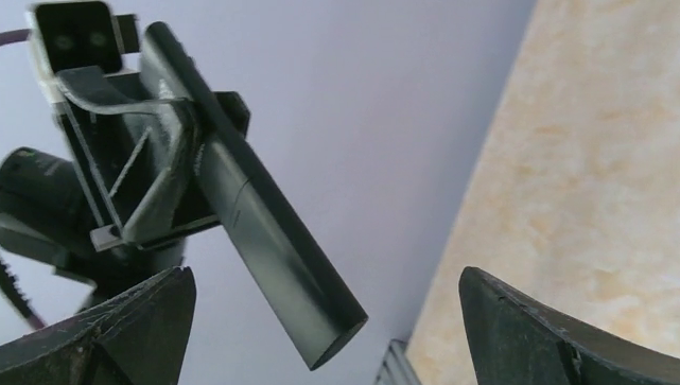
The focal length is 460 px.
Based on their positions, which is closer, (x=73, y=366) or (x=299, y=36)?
(x=73, y=366)

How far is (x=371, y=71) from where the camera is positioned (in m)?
0.712

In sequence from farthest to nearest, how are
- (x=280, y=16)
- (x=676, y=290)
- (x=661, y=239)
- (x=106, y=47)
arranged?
(x=280, y=16), (x=661, y=239), (x=676, y=290), (x=106, y=47)

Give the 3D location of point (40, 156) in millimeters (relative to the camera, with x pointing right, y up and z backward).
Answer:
(-197, 24, -299)

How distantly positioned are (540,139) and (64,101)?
19.45 inches

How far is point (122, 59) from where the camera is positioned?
0.283 meters

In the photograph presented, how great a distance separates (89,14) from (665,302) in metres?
0.427

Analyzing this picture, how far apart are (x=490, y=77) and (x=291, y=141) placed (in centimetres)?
33.3

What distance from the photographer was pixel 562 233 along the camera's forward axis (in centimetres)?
46.1

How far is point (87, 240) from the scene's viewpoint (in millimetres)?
298

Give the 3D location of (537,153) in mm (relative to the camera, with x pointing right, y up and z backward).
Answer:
(235, 47, -550)

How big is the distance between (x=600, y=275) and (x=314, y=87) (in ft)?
1.536

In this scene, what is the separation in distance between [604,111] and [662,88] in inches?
2.47

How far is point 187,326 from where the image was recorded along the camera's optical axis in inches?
5.45

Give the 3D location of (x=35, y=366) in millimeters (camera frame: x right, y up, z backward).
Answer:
(-48, -27, -69)

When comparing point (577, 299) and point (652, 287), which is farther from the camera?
point (577, 299)

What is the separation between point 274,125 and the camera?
704mm

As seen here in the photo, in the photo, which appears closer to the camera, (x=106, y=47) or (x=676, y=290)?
(x=106, y=47)

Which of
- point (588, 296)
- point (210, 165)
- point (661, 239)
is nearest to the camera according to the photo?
point (210, 165)

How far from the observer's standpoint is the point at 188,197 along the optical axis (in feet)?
0.743

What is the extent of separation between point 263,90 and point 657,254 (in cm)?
53.6

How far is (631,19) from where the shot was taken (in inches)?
18.29

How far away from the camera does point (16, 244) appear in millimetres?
299
